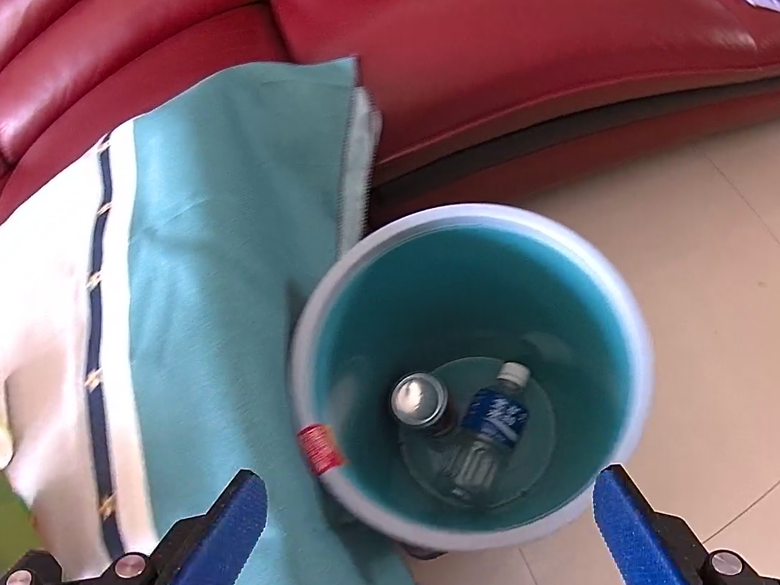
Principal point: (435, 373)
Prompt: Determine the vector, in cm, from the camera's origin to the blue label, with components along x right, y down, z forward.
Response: 6.5, 6.1, 44.4

